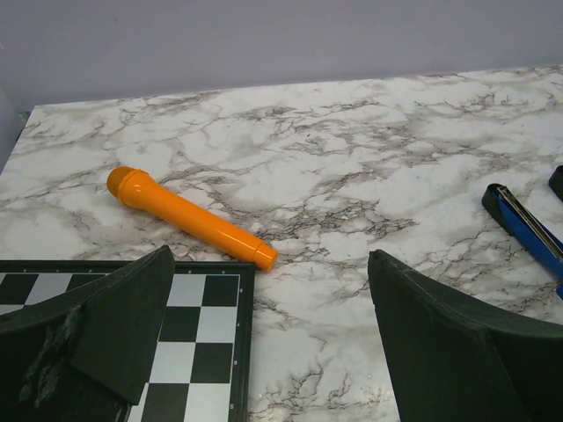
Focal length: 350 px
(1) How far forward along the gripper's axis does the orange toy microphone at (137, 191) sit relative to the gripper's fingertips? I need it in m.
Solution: 0.203m
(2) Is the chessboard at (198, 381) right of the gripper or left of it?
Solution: Left
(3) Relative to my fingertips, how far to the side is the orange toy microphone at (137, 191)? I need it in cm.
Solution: Left by 16.8cm
